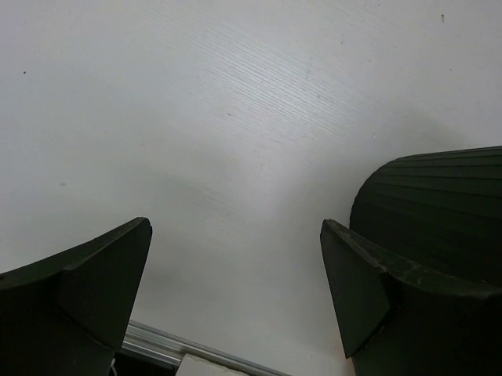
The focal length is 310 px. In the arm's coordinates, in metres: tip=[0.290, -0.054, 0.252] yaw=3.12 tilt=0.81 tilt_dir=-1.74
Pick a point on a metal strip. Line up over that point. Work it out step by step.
Metal strip: pixel (143, 340)
Going straight down, the gripper lands at: (212, 186)
Error right in the image ~ -0.092 m
Error up in the image ~ -0.206 m
Image right, in the arm's axes = (cos(yaw), sin(yaw)) = (cos(3.12), sin(3.12)) = (-1.000, 0.022)
Image up, in the arm's axes = (-sin(yaw), cos(yaw)) = (-0.022, -1.000)
Move = error right * image right + error up * image up = -0.092 * (-1.000, 0.022) + (-0.206) * (-0.022, -1.000) = (0.097, 0.204) m
New position = tip + move = (0.290, -0.054) + (0.097, 0.204) = (0.387, 0.150) m
Length of the move = sqrt(0.097**2 + 0.204**2) = 0.226 m
Lined up before moving (within 0.02 m)? 0.226 >= 0.02, so no
